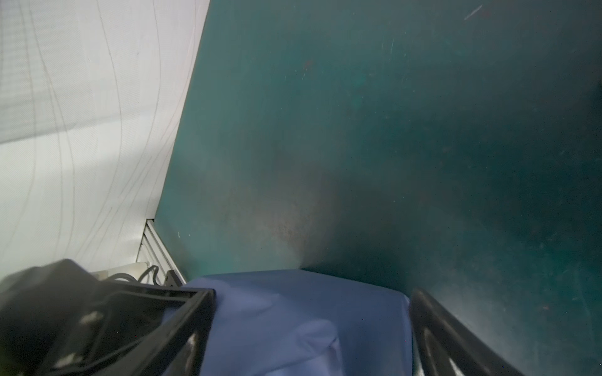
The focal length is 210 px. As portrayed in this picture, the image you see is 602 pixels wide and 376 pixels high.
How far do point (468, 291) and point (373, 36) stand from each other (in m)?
0.250

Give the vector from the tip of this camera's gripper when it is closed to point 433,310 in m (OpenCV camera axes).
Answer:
(0.046, -0.006, -0.017)

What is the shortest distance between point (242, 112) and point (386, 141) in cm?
27.1

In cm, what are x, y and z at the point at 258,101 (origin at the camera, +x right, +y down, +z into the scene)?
(-8.7, -12.5, 35.6)

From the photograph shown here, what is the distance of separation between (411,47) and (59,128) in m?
0.660

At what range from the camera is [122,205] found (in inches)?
21.66

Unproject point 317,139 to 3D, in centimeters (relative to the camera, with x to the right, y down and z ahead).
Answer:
(1.0, -4.9, 26.9)

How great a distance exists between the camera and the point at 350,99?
0.811 ft

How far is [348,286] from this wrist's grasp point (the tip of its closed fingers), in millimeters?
99

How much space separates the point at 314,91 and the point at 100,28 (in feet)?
1.655

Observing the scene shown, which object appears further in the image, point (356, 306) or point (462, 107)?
point (462, 107)

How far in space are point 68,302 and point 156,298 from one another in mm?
43

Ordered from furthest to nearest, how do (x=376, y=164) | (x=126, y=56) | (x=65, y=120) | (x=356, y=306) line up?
(x=126, y=56)
(x=65, y=120)
(x=376, y=164)
(x=356, y=306)

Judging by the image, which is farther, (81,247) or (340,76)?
(81,247)

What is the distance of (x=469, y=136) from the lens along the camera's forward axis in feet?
0.569

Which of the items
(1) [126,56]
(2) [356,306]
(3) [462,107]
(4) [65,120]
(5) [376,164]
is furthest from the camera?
(1) [126,56]

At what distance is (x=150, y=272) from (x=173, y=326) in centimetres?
58.0

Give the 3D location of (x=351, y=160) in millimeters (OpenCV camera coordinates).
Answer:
(47, -21, 236)

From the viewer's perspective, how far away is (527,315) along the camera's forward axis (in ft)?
0.465

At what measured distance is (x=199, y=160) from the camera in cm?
46.1

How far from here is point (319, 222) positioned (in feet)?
0.827

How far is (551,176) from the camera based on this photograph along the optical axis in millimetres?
143

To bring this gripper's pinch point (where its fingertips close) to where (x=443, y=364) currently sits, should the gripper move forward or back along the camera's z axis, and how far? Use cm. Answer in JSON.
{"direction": "back", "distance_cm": 2.3}

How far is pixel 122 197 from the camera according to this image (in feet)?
1.789

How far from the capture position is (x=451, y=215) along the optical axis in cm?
17.4

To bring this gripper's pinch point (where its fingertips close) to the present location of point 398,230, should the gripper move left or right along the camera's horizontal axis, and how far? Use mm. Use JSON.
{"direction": "right", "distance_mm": 83}

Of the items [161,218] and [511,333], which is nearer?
[511,333]
